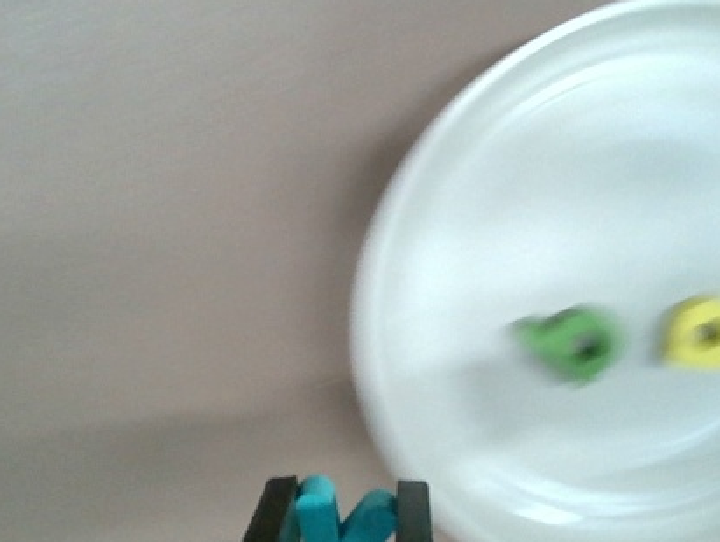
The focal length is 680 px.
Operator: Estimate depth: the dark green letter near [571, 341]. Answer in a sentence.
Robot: In camera coordinates, the dark green letter near [571, 341] has a depth of 22.8 cm.
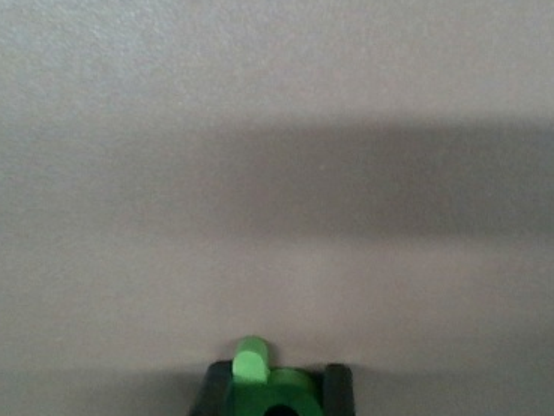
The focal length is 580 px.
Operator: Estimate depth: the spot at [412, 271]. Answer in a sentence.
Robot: In camera coordinates, the spot at [412, 271] has a depth of 15.0 cm.
